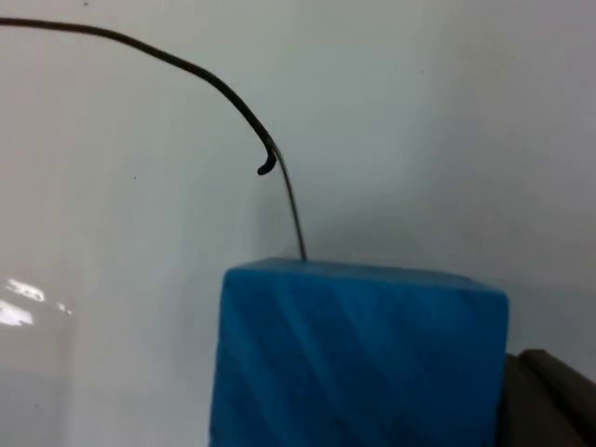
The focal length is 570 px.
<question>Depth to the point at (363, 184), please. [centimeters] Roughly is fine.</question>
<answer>About 15 centimeters</answer>
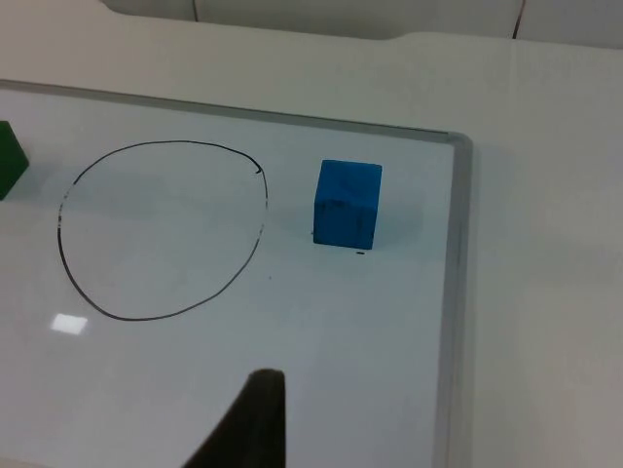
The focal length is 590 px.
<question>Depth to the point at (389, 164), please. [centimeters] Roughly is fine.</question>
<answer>About 55 centimeters</answer>
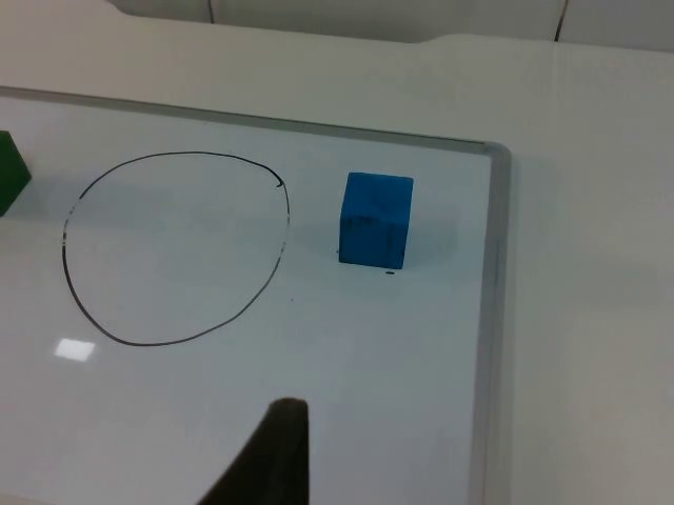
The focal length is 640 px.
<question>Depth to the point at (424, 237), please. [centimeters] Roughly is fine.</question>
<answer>About 50 centimeters</answer>
